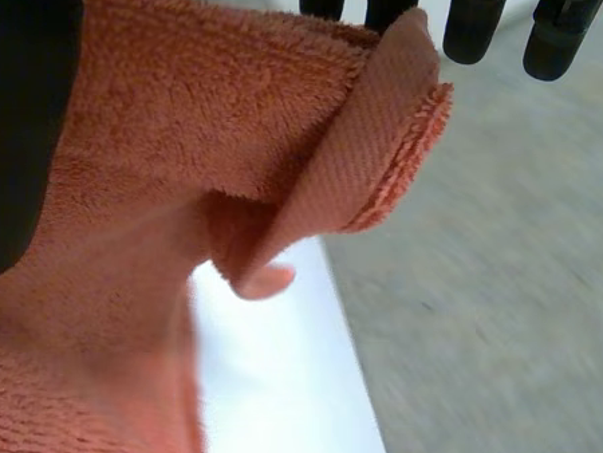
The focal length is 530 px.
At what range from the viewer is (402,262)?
26.48 inches

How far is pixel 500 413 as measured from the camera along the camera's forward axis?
1.755 feet

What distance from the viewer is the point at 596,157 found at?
0.620 m

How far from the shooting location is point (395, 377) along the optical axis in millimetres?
603

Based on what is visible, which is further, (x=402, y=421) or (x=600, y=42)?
(x=600, y=42)

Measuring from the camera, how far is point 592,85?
668mm

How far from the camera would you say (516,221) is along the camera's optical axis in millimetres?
628

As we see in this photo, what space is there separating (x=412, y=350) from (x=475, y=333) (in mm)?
74

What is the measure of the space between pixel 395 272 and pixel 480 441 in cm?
22.1

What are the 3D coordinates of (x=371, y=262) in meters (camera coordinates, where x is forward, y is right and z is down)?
(0.692, 0.092, 0.047)

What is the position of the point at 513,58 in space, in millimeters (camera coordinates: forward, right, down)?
(744, 298, -236)

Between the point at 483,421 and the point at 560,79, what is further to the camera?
the point at 560,79

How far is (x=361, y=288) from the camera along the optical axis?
68.0cm

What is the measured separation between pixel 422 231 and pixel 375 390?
0.691ft

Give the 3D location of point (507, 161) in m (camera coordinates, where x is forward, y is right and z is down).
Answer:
(0.672, 0.261, -0.082)

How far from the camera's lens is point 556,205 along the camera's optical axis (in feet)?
2.017

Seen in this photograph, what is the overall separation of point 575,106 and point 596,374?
1.108 ft

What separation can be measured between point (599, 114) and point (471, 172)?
6.46 inches

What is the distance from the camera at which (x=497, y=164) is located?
67.7cm

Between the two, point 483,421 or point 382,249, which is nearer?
point 483,421

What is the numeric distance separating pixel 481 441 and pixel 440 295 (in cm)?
16.9
